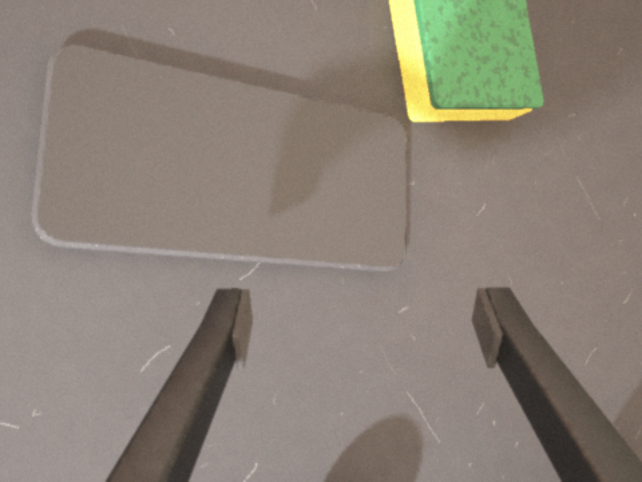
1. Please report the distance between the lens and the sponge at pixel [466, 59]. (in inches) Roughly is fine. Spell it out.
ten inches
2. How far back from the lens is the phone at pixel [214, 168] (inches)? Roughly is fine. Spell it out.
nine inches
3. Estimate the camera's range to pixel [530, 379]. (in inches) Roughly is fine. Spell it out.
five inches
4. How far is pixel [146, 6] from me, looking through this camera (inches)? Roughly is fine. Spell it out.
nine inches
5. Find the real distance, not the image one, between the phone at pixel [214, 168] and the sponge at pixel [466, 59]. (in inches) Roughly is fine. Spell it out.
five inches
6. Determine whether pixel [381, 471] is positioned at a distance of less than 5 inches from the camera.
no
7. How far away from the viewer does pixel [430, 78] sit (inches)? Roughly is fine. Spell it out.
ten inches
